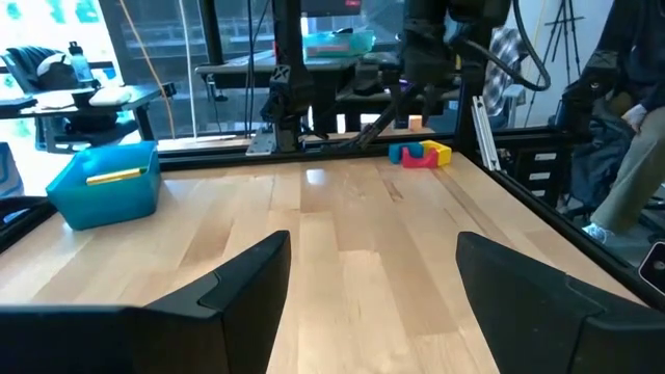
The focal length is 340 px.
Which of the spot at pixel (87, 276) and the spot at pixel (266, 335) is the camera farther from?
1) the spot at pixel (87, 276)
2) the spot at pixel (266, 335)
1
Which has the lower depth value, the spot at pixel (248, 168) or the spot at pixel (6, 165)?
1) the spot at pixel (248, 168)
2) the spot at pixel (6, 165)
1
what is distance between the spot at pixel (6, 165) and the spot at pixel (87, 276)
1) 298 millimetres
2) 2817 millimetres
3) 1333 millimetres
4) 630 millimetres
2
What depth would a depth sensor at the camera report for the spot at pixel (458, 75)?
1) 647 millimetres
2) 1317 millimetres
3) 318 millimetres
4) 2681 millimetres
1
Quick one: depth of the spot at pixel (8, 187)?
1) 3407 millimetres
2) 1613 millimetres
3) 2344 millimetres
3
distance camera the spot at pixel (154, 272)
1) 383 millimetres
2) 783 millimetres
1
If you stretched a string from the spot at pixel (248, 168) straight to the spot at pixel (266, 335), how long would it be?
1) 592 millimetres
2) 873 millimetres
1
